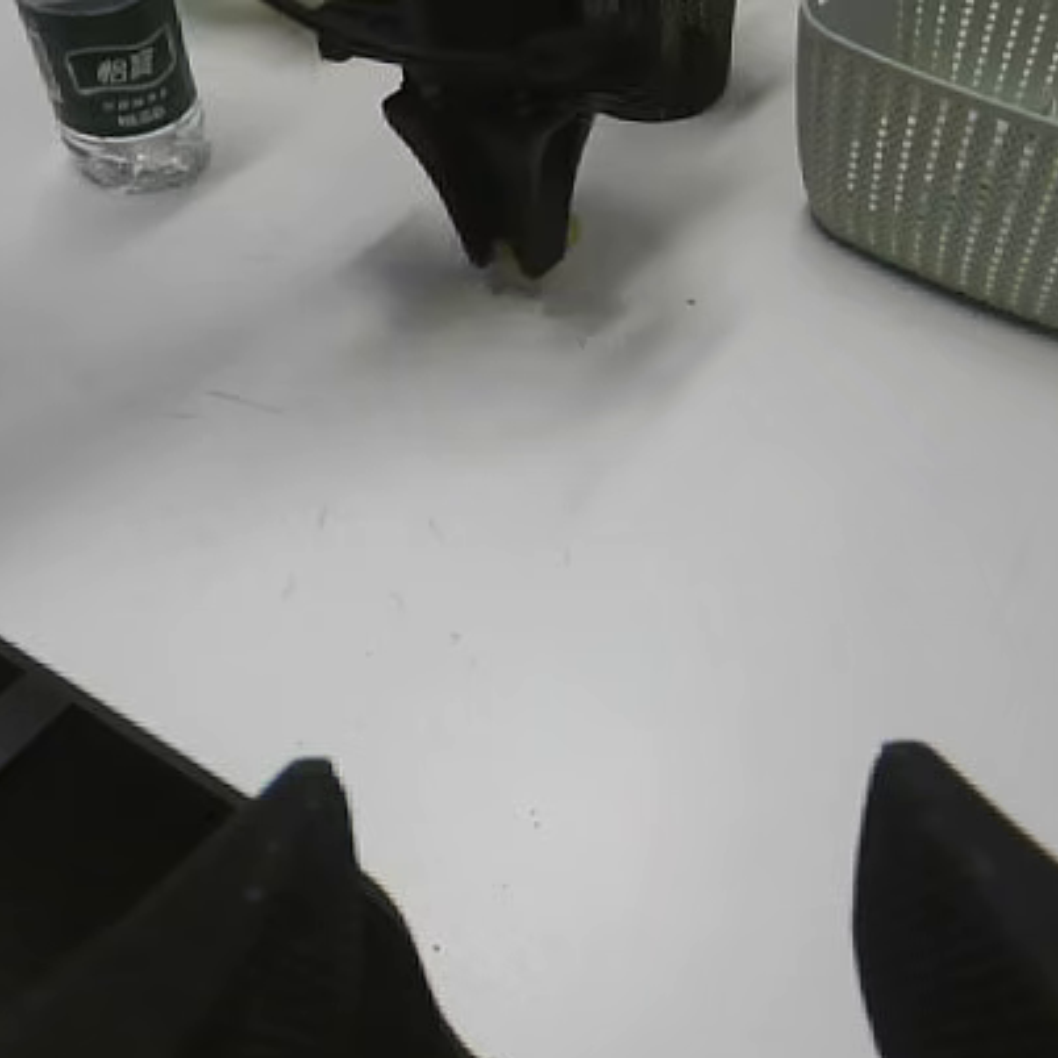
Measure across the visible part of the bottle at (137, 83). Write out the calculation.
Physical span ~ 5.5 cm
Endpoints: (54, 104), (187, 71)
Span in pixels = sqrt((187 - 54)**2 + (104 - 71)**2) = 137 px
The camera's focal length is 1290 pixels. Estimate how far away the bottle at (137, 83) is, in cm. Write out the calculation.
Depth = focal length * physical span / span in pixels = 1290 * 5.5 / 137 = 51.8 cm
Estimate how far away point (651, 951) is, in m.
0.35
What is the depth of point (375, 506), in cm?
44.8
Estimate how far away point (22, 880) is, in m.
1.11
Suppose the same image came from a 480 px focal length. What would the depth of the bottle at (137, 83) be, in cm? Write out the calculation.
Depth = focal length * physical span / span in pixels = 480 * 5.5 / 137 = 19.3 cm
